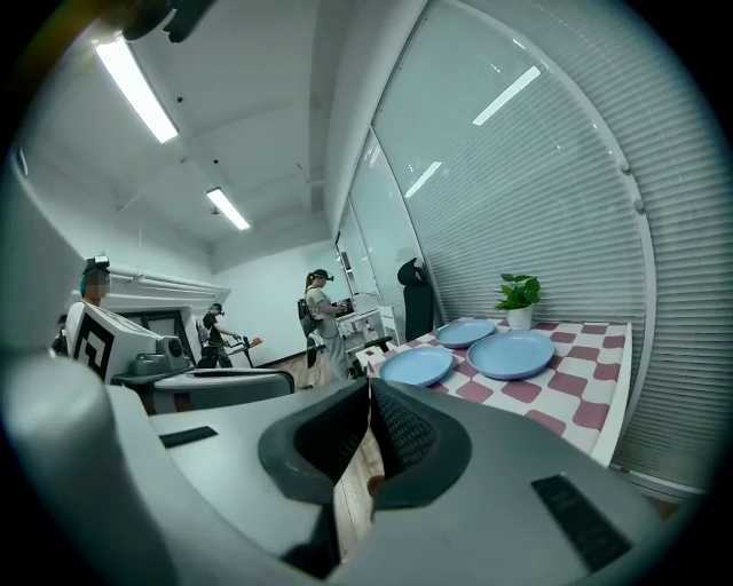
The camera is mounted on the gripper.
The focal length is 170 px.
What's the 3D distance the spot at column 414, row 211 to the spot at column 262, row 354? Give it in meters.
The distance is about 4.18 meters.

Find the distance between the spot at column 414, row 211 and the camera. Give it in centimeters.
It's 110 centimeters away.

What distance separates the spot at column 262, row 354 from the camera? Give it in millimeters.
It's roughly 3509 millimeters from the lens.

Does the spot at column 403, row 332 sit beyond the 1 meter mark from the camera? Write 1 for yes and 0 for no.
1

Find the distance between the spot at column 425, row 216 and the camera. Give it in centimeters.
It's roughly 102 centimeters from the lens.

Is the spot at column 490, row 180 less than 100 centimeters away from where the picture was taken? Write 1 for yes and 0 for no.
1

